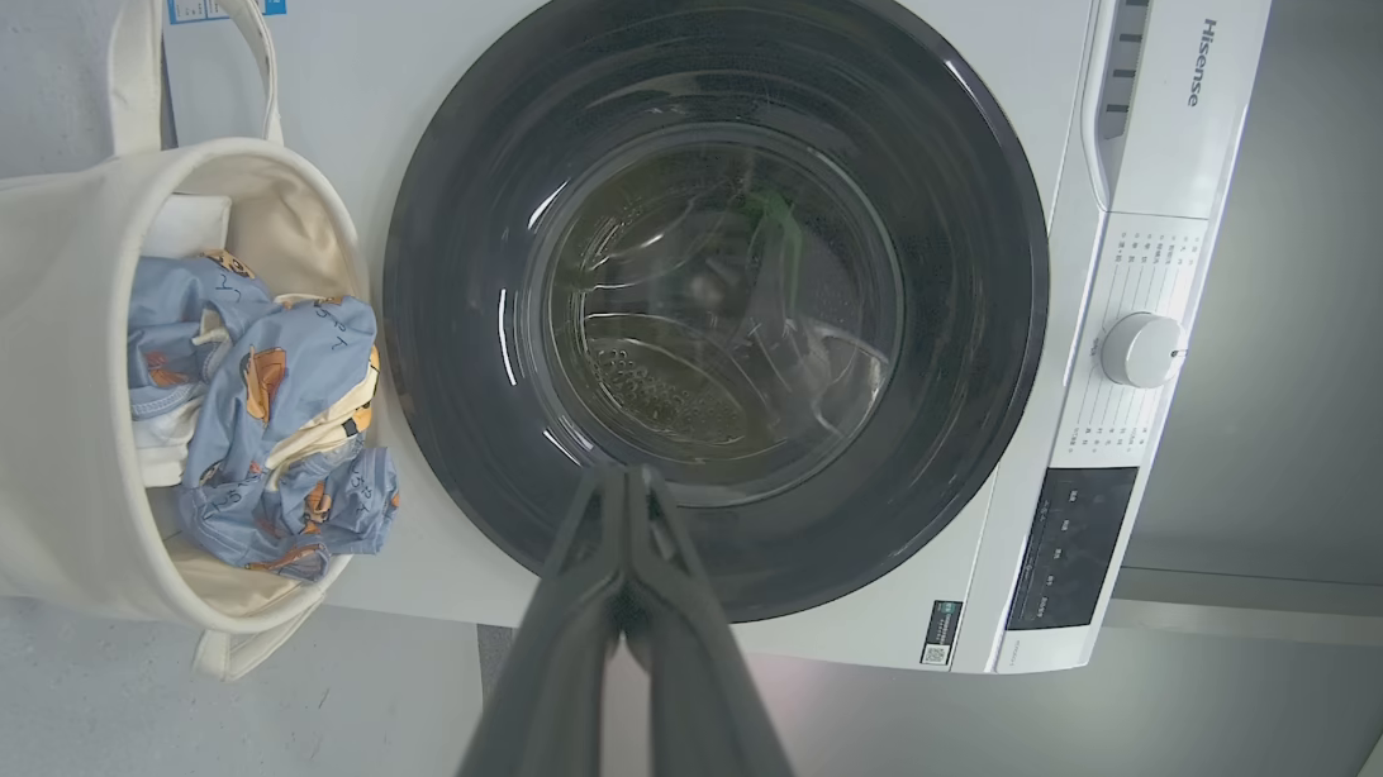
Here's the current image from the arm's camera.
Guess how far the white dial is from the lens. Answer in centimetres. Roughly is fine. 47 cm
